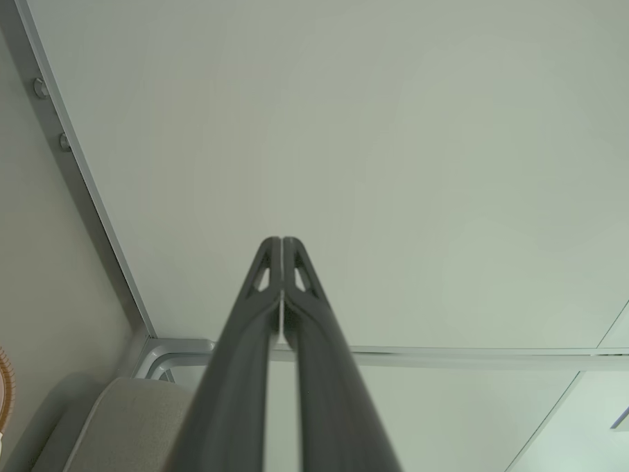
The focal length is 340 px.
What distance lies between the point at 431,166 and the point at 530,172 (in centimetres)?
16.0

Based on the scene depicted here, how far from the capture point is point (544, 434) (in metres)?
1.10

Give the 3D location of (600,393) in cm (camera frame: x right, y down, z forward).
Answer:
(76.1, 42.2, 96.9)

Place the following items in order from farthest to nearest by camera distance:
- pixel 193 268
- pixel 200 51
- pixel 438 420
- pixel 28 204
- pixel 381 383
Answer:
pixel 438 420
pixel 381 383
pixel 193 268
pixel 28 204
pixel 200 51

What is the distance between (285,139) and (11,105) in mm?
477

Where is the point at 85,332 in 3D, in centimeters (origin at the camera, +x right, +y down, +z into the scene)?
(-51.6, 21.9, 70.7)

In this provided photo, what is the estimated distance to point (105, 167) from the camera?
1.963ft

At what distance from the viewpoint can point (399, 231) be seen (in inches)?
26.79

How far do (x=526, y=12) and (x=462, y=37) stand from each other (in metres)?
0.08

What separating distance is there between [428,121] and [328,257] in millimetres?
320

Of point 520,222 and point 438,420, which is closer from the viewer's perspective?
point 520,222

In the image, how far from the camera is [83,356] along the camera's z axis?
699 mm

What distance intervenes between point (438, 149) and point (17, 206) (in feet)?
2.38

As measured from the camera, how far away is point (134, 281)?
2.533 ft

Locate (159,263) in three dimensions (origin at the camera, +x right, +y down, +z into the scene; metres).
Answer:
(-0.352, 0.063, 0.740)

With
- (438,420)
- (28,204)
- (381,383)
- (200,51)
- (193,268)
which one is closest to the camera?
(200,51)

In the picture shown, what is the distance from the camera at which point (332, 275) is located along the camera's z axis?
755 millimetres

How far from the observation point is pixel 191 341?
2.953ft

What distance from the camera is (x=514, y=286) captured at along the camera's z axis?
0.75 m

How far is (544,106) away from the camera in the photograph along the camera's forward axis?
53.3 centimetres

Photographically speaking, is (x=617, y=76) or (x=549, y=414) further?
(x=549, y=414)

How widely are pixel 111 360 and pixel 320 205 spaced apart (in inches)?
26.31

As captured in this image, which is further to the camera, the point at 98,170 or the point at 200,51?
the point at 98,170
